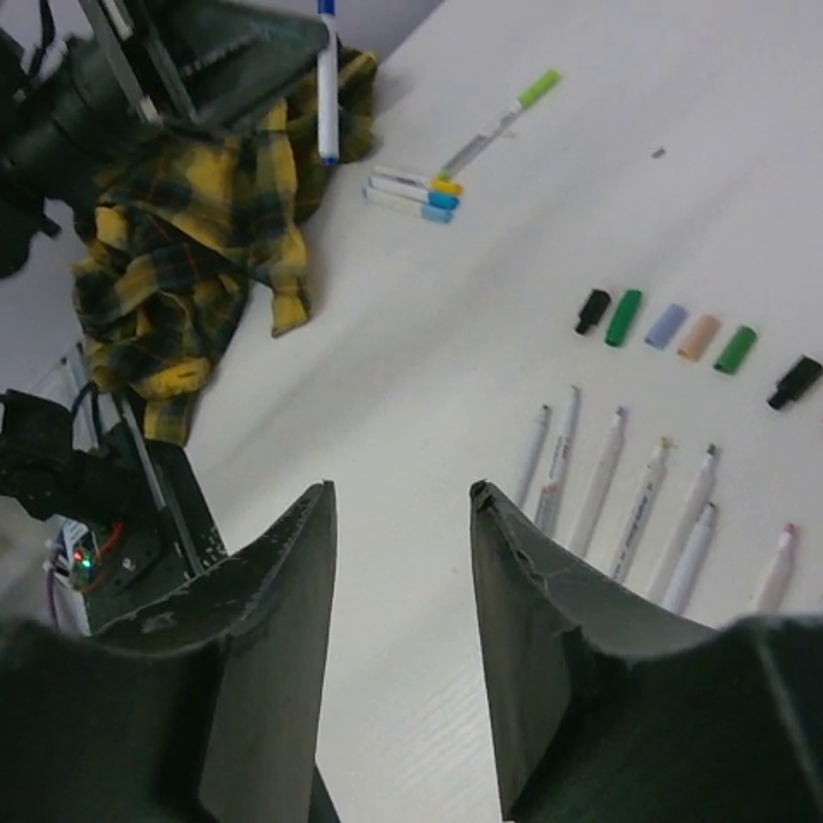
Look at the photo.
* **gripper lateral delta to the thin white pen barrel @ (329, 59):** Left: 4 cm.
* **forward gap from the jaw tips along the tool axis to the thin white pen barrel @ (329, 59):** 27 cm.
